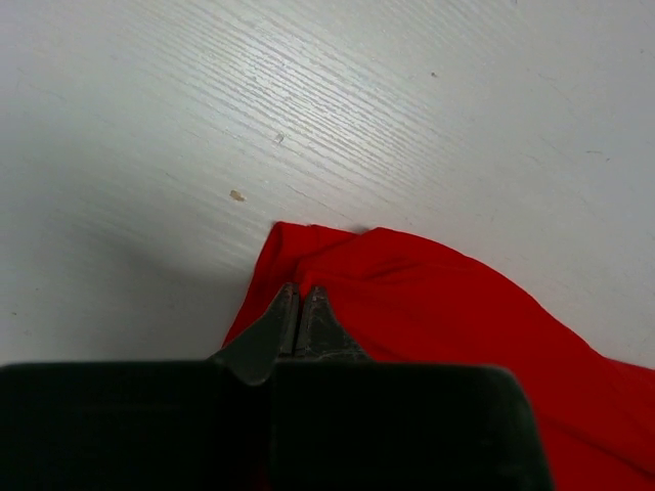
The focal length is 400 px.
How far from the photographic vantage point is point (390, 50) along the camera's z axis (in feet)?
0.559

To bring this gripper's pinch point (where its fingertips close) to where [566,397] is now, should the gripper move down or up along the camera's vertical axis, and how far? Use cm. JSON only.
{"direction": "down", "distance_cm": 7.0}

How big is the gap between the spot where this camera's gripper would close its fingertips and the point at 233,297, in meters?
0.043

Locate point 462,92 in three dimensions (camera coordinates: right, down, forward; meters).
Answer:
(0.065, -0.072, 0.183)

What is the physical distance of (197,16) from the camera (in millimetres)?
150

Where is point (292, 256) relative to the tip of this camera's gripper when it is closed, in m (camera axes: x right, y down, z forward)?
(-0.007, -0.014, 0.028)

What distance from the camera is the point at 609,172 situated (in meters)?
0.213

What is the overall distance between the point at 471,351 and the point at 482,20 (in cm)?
16.1

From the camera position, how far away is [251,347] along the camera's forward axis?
0.088m

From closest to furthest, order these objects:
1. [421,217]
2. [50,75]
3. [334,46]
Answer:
1. [50,75]
2. [334,46]
3. [421,217]

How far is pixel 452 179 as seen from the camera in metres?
0.191

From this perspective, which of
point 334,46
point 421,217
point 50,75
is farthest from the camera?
point 421,217

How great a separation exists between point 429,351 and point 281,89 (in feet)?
0.472

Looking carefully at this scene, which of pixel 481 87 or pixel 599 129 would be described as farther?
pixel 599 129

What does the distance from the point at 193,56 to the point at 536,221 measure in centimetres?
18.0

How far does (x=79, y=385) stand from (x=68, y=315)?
5.99 inches

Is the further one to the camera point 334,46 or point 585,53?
point 585,53

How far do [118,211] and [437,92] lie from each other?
145 millimetres

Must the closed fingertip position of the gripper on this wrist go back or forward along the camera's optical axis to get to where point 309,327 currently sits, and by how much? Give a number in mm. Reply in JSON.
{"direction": "back", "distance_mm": 49}

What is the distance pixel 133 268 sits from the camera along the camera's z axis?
0.164 meters

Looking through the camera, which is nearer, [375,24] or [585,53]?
[375,24]

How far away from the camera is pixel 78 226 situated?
0.509ft

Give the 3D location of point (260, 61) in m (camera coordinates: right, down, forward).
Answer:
(-0.024, -0.075, 0.159)

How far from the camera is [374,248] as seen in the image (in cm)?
18.6

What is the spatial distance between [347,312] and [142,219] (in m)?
0.098

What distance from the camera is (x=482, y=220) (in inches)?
7.86

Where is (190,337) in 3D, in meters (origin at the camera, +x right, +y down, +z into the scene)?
(-0.057, 0.038, 0.176)
